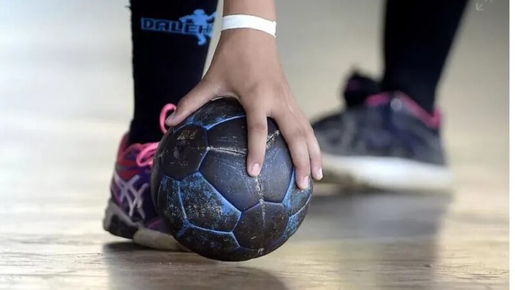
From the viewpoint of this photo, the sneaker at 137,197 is 158 cm away.
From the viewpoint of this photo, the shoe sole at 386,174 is 211 cm away.
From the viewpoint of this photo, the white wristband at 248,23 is 141 cm away.
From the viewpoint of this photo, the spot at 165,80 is 162 cm away.
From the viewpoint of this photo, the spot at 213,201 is 136 cm away.
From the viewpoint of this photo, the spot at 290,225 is 140 cm away.
